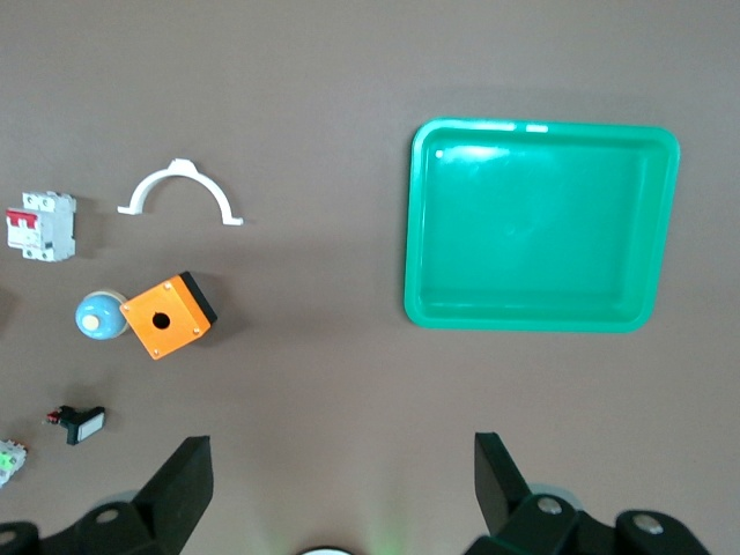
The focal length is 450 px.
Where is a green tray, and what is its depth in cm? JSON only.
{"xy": [538, 219], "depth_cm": 58.5}
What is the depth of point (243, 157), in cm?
55.8
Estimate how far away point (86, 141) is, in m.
0.55
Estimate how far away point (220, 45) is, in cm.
52.9
